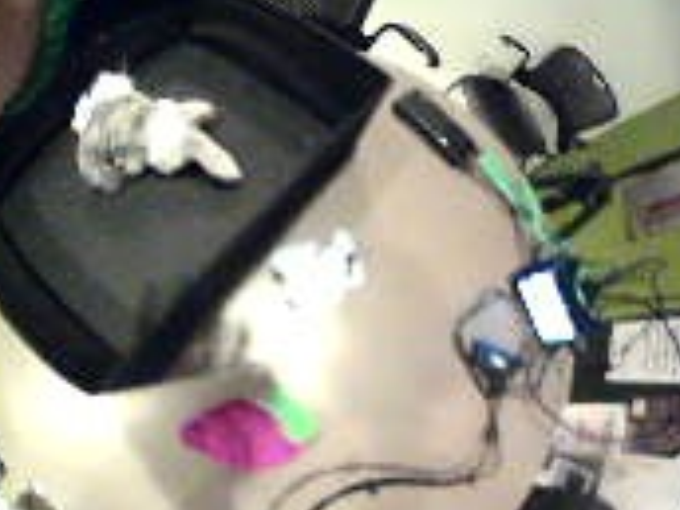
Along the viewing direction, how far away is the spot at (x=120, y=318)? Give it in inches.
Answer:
I'd estimate 10.5 in.
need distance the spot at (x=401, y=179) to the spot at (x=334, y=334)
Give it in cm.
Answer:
25.1 cm or so.
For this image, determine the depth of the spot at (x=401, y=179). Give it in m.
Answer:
Somewhere near 0.445 m.
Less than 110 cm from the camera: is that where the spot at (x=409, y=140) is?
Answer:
Yes
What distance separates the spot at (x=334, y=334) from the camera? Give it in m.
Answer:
Looks like 0.336 m.
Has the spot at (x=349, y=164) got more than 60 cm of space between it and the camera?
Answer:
No
